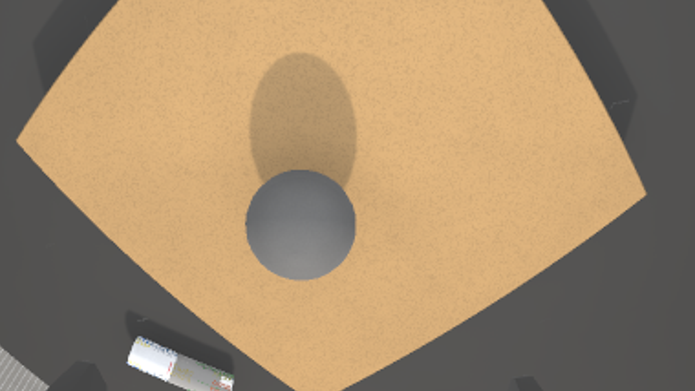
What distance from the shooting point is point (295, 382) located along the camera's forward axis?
25.2 centimetres

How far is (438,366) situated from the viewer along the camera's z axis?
0.294 m

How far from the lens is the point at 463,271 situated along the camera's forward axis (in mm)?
216

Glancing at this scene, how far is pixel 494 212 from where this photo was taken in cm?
20.1

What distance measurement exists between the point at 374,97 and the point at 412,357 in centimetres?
18.3

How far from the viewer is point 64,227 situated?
0.248m

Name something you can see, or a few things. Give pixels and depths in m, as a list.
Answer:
- battery (180, 369): 0.276 m
- box (350, 83): 0.176 m
- ball (300, 225): 0.158 m

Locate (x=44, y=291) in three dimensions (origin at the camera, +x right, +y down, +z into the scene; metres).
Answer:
(-0.208, 0.067, 0.272)

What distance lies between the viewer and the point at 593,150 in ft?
0.613

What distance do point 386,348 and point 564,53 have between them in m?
0.168

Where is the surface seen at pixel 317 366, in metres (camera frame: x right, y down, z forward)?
(-0.017, 0.094, 0.245)

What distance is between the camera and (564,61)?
170 mm

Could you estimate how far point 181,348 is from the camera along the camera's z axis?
0.949 feet
